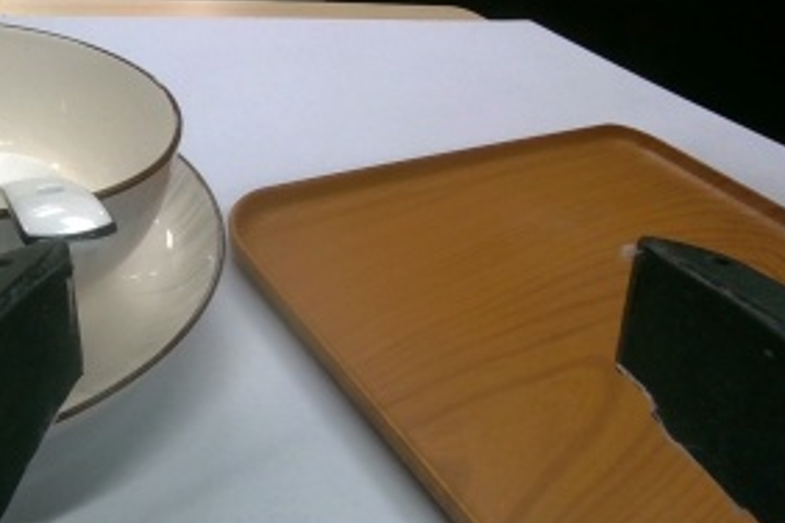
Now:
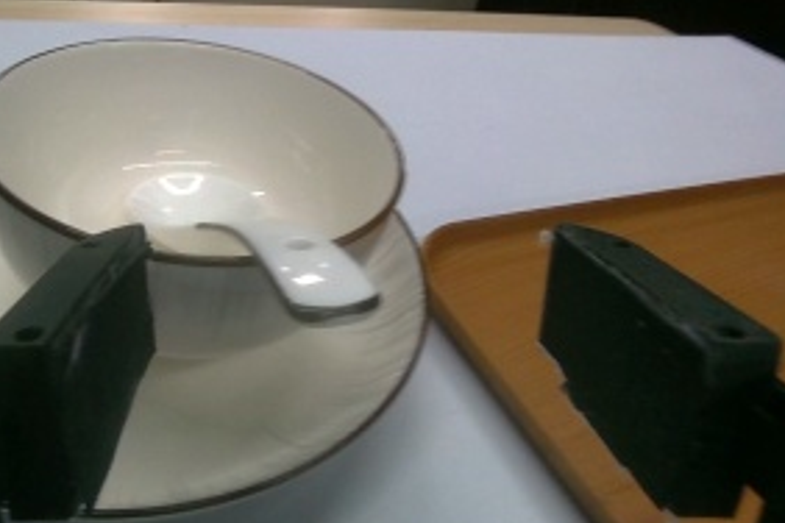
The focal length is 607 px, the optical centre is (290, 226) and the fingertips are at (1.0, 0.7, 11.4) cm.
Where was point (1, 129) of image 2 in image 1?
out of view
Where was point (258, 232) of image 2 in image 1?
[18, 185]
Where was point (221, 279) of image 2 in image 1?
out of view
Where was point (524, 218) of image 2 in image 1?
[332, 179]
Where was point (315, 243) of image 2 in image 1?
[67, 187]
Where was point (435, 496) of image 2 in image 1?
[236, 424]
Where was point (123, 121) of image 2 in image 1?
out of view
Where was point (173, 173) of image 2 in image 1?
out of view
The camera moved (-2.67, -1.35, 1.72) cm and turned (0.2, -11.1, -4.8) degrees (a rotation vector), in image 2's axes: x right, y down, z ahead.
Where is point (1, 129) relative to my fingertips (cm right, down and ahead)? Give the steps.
Same point in image 1: out of view, so can't triangulate
Depth ≈ 16.4 cm
Right of the camera = (x − centre x) × depth ÷ focal length = (1 − 290) × 16.4 ÷ 607 = -7.8 cm
Down from the camera = (y − centre y) × depth ÷ focal length = (129 − 226) × 16.4 ÷ 607 = -2.6 cm
Offset = (right, down, depth) − fingertips = (-7.8, -2.6, 16.4) − (1.0, 0.7, 11.4) = (-8.8, -3.3, 5.0) cm
Between the fingers? no
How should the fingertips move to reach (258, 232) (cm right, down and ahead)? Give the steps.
Same point in image 1: (18, 185)
Lens distortion: small
Without the rotation = (18, 185) rotated by (-0.2, 11.1, 4.8) degrees = (153, 173)
Shift in x = 153 − 258 = -105 px
Pixels from centre = 153 − 290 = -137 px
Depth = (focal length × move right − pixels from centre × move ahead) ÷ shift = (607 × (-2.67) − (-137) × 1.72) ÷ (-105) = (-1620.69 − (-235.64)) ÷ (-105) = -1385.05 ÷ (-105) = 13.2 cm
Right of the camera = (x − centre x) × depth ÷ focal length = (258 − 290) × 13.2 ÷ 607 = -0.7 cm
Down from the camera = (y − centre y) × depth ÷ focal length = (232 − 226) × 13.2 ÷ 607 = 0.1 cm
Offset = (right, down, depth) − fingertips = (-0.7, 0.1, 13.2) − (1.0, 0.7, 11.4) = (-1.7, -0.6, 1.8) cm
Between the fingers? no
